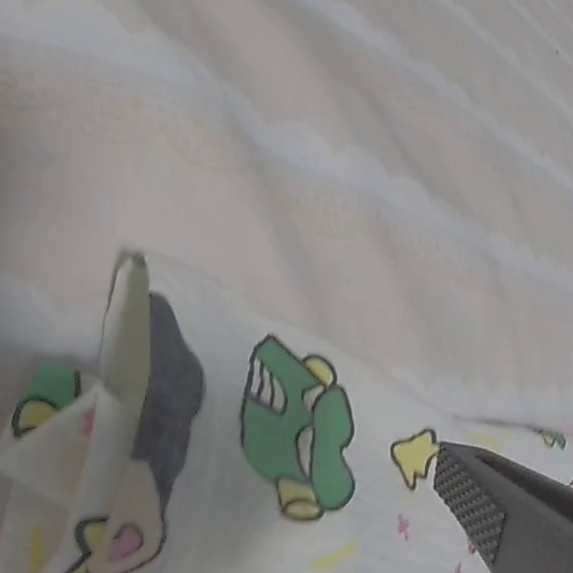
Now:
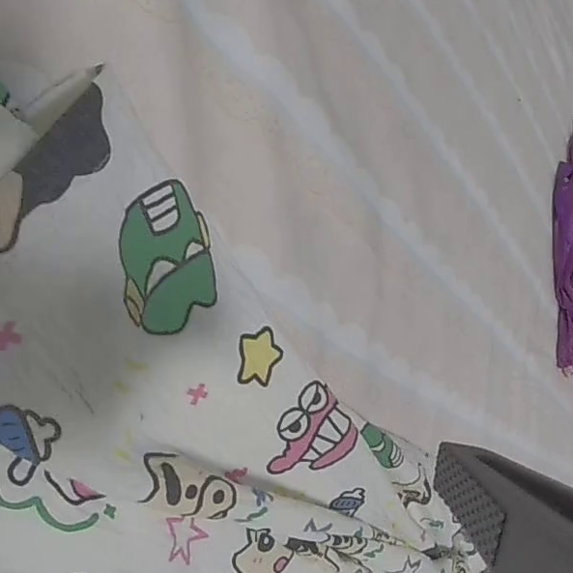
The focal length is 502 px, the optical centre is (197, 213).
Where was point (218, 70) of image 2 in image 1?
[304, 191]
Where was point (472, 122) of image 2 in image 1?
[531, 102]
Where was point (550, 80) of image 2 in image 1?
[571, 15]
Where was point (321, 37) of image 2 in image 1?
[382, 92]
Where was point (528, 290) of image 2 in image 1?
out of view
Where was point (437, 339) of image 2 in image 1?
out of view
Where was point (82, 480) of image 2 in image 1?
out of view
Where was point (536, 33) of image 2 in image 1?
out of view
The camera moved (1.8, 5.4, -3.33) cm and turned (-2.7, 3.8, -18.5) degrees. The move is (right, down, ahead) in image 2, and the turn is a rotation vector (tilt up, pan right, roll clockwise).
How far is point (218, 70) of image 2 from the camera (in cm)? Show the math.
Same point in image 1: (304, 191)
Lens distortion: small
Corrected for the turn = (304, 191) rotated by (2.7, -3.8, 18.5) degrees = (276, 198)
Disparity in y = 198 - 70 = 128 px
Pixels from centre = 198 - 213 = -15 px
Depth = (focal length · move down - pixels from centre · move ahead) / disparity = (502 · 5.4 - (-15) · (-3.33)) / 128 = (2710.8 - 49.95) / 128 = 2660.85 / 128 = 20.8 cm
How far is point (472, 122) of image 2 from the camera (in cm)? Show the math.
Same point in image 1: (531, 102)
Lens distortion: too large to triangulate
Depth ≈ 36.2 cm
